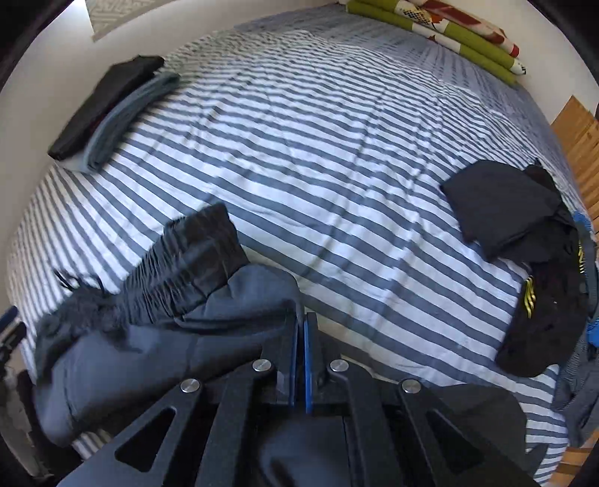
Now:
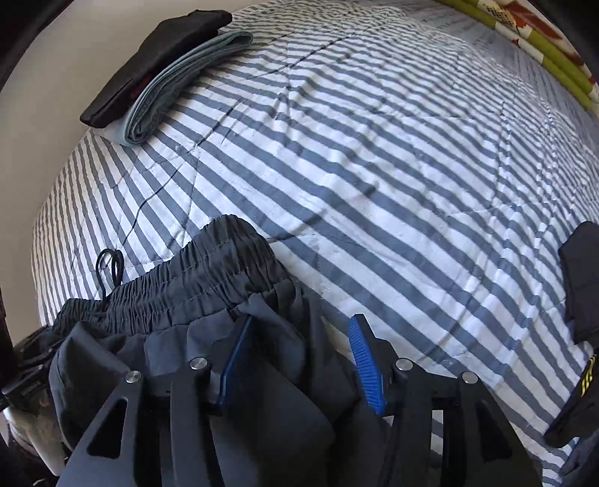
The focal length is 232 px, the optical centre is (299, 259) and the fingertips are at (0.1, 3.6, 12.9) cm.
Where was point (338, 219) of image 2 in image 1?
[226, 194]
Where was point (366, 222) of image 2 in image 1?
[244, 193]
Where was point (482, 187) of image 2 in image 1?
[344, 153]
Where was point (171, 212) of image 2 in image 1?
[122, 213]
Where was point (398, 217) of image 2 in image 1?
[266, 185]
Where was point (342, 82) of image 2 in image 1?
[239, 105]
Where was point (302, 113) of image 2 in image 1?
[208, 132]
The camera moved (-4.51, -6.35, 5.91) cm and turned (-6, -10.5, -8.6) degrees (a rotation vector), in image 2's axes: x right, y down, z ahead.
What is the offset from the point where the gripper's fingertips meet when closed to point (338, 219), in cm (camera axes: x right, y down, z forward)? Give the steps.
In image 1: (226, 194)
Lens distortion: too large to triangulate
Depth by eye ≈ 14.7 cm
Right of the camera = (x − centre x) × depth ÷ focal length = (338 − 299) × 14.7 ÷ 232 = 2.5 cm
Down from the camera = (y − centre y) × depth ÷ focal length = (219 − 259) × 14.7 ÷ 232 = -2.5 cm
Offset = (right, down, depth) − fingertips = (2.5, -2.5, 14.7) − (0.1, 3.6, 12.9) = (2.4, -6.1, 1.8) cm
Is that point where the fingertips would close? no
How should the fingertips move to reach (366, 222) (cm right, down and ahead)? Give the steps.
In image 1: (244, 193)
Lens distortion: too large to triangulate
Depth by eye ≈ 14.4 cm
Right of the camera ≈ 4.3 cm
Down from the camera ≈ -2.4 cm
Offset = (right, down, depth) − fingertips = (4.3, -2.4, 14.4) − (0.1, 3.6, 12.9) = (4.2, -6.0, 1.5) cm
Is that point where the fingertips would close? no
